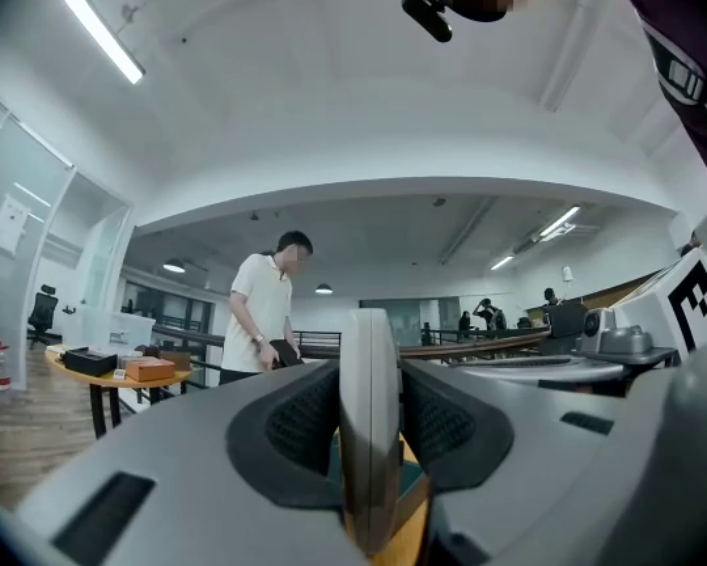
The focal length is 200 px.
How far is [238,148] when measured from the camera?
6.317 ft

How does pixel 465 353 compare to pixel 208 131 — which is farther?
pixel 208 131

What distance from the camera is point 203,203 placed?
1.78m

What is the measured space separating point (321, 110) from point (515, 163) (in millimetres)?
2197

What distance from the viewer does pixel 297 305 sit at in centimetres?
722.6

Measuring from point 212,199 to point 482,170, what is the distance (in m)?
2.64

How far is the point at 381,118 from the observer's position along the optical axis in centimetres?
165.3

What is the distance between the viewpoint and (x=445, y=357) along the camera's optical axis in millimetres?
1093

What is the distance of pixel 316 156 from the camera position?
164.2 cm

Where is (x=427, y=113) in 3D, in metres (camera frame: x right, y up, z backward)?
(0.759, 1.787, -1.570)

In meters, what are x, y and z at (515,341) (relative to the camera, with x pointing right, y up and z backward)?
(1.016, -0.394, -1.015)

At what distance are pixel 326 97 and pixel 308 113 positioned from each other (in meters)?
0.38

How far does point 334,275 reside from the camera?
282.54 inches

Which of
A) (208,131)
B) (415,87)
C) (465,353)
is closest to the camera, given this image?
(465,353)

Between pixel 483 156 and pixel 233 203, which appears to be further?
pixel 233 203

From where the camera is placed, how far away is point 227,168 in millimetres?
1859

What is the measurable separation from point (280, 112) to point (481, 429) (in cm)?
314.2
